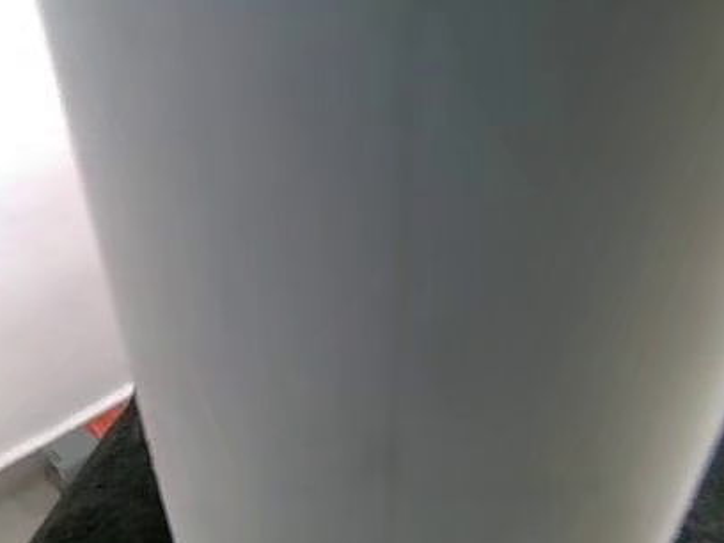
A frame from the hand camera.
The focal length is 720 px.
Please estimate how far the leg seen at <424, 254> lies from the surface at <231, 439>. Report lengths in millimetres. No need to be exact. Answer: 24 mm.
how far away is the surface at <183, 194> from the surface at <272, 499>
Report lengths in millimetres. No need to be exact. Answer: 28 mm.
what depth is the surface at <167, 146> at
Report lengths in millimetres. No need to be exact. Answer: 48 mm.
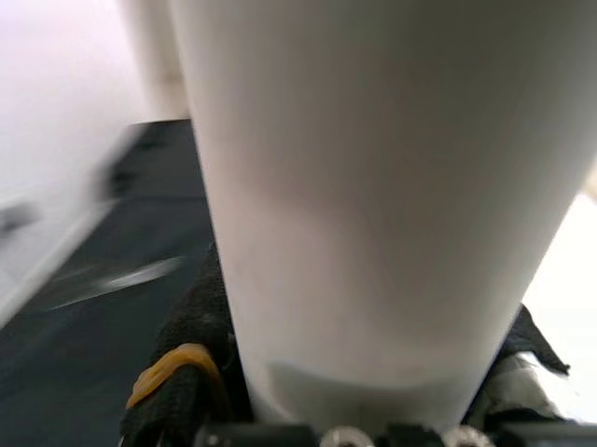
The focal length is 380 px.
Please estimate how far the surface at <392, 360> lies from the surface at <215, 20>. Report lengths in millimetres. No need to be exact. Answer: 58 mm.
how far away is the surface at <310, 18> from the surface at <449, 106>
Report lengths in millimetres. No need to be exact. Answer: 18 mm.
what depth is the surface at <392, 360> at
Report lengths in millimetres. No need to be exact. Answer: 66 mm.
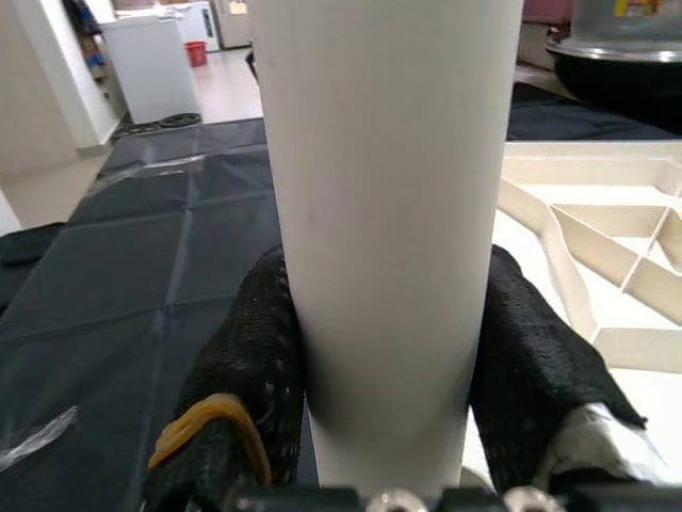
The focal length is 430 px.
Please estimate how far the white table leg seen at <389, 213> lies from the surface at <411, 430>. Report lengths in millimetres. No need to be exact. Answer: 40 mm.
how far away is the surface at <299, 249> from the surface at <115, 191>
Report lengths in millimetres. No need to be exact. Answer: 712 mm.
what depth is the white table leg seen at <389, 213> at
Report lengths in millimetres. No need to be exact. Answer: 56 mm.
